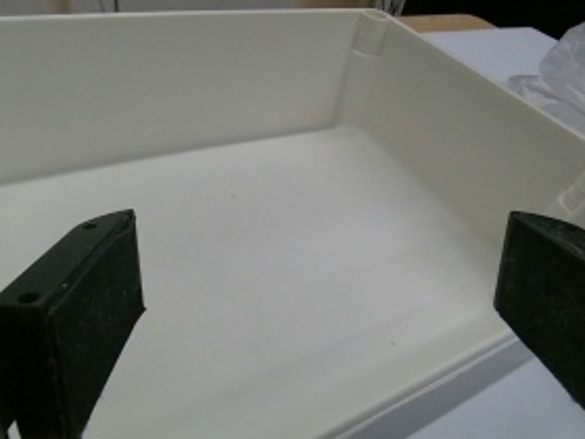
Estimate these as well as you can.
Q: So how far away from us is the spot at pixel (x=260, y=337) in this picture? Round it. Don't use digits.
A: twenty centimetres
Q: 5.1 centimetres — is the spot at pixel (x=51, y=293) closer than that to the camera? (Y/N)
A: N
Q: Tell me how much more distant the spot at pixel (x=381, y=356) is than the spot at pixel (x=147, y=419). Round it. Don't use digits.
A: four centimetres
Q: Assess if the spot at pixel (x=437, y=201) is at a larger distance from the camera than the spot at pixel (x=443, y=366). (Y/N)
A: Y
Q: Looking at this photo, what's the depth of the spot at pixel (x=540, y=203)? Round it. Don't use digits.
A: twenty-four centimetres
